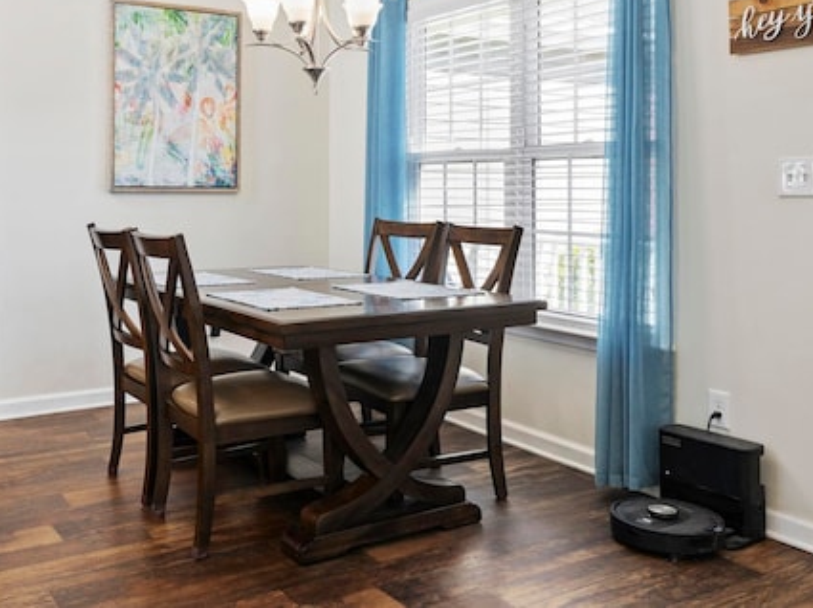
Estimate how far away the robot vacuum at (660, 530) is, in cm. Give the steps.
Edges: (608, 518), (725, 538)
True size: about 36.8 cm
Size in pixels = sqrt((725 - 608)^2 + (538 - 518)^2) = 119 px
Focal length: about 870 px
Distance = focal length * true size / size in pixels = 870 * 36.8 / 119 = 269.0 cm
